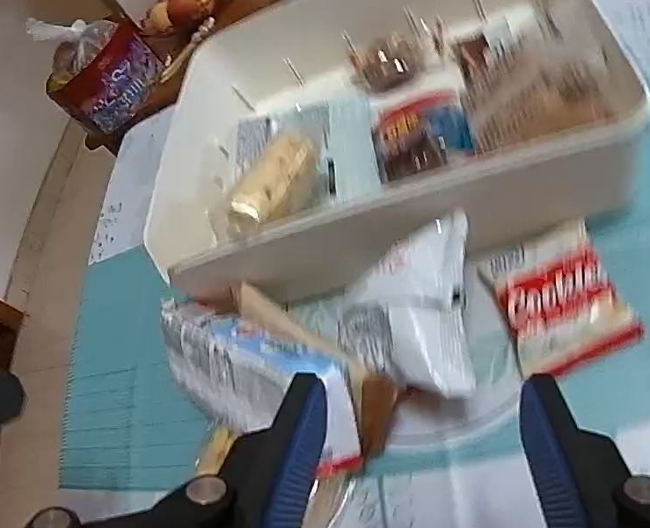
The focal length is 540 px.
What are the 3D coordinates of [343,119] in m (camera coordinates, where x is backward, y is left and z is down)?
(-0.399, -0.012, -0.110)

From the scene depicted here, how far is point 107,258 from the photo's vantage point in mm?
511

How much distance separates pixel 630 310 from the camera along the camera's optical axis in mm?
244

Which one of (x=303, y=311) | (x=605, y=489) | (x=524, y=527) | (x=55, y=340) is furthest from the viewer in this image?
(x=55, y=340)

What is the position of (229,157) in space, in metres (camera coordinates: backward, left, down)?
(-0.448, 0.083, -0.089)

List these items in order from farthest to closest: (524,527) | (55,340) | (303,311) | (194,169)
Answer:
1. (55,340)
2. (194,169)
3. (303,311)
4. (524,527)

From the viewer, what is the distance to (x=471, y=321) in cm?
29.7

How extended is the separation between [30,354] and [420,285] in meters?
1.88

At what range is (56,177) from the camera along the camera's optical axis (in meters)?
2.16

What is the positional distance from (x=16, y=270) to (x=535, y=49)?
83.54 inches

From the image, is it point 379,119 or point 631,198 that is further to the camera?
point 379,119

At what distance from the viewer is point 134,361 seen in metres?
0.42

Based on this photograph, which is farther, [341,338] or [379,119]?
[379,119]

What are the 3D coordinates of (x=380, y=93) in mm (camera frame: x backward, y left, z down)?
(-424, -43, -139)

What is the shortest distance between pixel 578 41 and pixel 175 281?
279 millimetres

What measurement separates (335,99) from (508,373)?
0.28 m

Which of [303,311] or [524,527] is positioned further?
[303,311]

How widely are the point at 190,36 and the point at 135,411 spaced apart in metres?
0.94

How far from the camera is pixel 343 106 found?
409 mm

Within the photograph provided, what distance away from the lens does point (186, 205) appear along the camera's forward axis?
38.3 cm

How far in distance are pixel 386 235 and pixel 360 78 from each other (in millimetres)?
196

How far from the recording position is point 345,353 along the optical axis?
0.28 m

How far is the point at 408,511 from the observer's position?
10.32 inches
